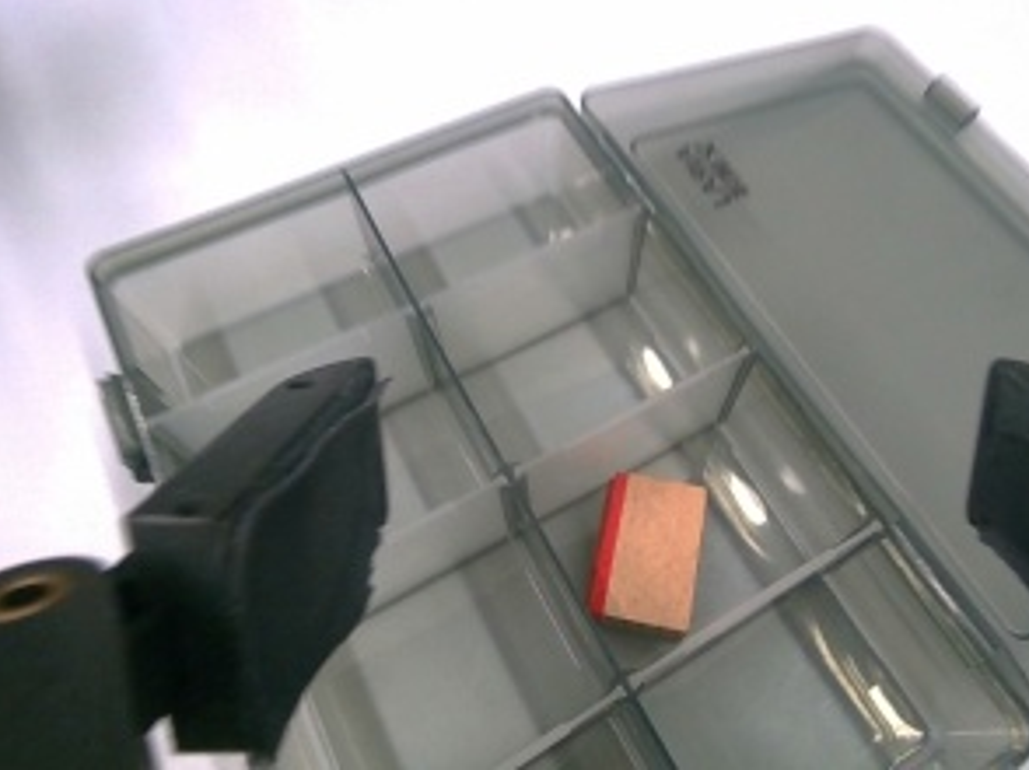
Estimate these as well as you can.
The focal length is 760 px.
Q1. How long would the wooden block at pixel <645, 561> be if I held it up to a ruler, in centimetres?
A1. It's 3.5 cm long.

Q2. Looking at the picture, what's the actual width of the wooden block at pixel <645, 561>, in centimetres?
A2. Roughly 2.3 cm.

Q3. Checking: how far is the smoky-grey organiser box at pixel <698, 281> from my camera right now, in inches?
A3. It's about 7.5 in away.

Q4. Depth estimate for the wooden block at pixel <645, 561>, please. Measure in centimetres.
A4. It's about 17.9 cm away.

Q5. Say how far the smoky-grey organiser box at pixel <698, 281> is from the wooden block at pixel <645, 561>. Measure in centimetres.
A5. ~6.9 cm

